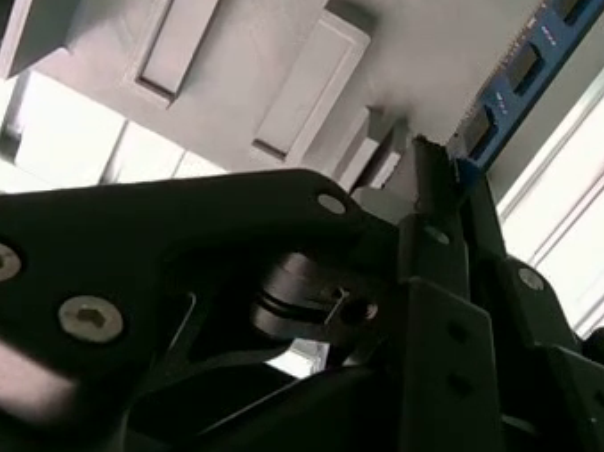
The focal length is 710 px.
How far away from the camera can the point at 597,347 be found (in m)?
0.118

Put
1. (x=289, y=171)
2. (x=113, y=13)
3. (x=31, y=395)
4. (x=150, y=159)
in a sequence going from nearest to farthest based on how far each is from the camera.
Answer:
(x=31, y=395)
(x=289, y=171)
(x=113, y=13)
(x=150, y=159)

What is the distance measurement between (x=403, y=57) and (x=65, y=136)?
0.132 m

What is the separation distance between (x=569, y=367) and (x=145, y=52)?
0.184 m

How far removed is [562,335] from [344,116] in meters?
0.150

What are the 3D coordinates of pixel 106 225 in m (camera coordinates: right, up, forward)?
(-0.024, 0.000, 0.092)

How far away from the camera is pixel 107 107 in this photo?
0.264m

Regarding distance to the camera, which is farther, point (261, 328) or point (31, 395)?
point (261, 328)

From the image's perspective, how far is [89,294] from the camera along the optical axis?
0.081 meters

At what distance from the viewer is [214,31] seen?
24.2cm

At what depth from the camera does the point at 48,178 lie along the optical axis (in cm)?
29.1

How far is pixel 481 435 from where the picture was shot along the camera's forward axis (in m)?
0.078

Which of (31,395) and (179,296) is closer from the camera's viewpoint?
(31,395)

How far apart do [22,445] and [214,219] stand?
39 mm

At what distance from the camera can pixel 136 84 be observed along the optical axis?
0.801ft

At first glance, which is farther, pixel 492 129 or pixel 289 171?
pixel 492 129

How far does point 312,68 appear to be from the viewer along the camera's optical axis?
23.4 cm

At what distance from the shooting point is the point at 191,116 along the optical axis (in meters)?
0.260

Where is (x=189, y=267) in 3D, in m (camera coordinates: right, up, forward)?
(-0.015, -0.006, 0.097)

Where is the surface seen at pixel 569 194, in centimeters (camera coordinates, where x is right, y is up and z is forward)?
(10.2, 1.2, 26.0)

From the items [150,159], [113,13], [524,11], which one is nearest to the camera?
[524,11]

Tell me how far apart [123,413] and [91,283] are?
1.5 centimetres

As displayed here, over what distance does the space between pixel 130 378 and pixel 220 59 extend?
187 mm
